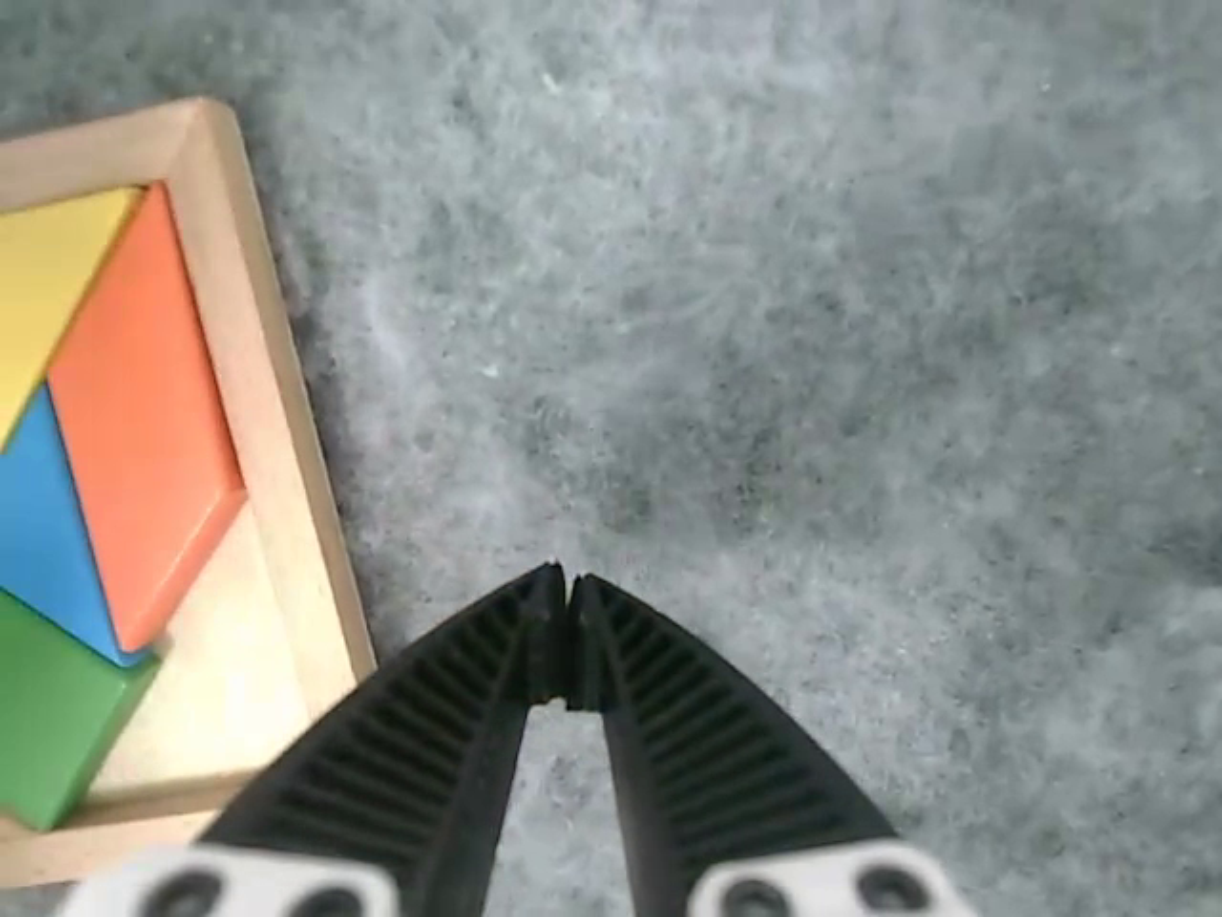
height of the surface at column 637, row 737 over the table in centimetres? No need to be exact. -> 5
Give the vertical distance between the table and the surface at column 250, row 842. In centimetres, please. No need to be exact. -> 7
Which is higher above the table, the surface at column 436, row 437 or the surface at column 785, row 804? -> surface at column 785, row 804
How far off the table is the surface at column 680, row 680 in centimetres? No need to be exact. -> 5
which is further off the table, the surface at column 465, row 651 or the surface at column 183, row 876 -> surface at column 183, row 876
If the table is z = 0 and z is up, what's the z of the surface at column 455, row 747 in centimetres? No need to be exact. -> 6
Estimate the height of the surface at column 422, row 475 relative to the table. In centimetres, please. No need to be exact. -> 0
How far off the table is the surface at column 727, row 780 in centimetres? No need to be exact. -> 6
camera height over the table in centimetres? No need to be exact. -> 14
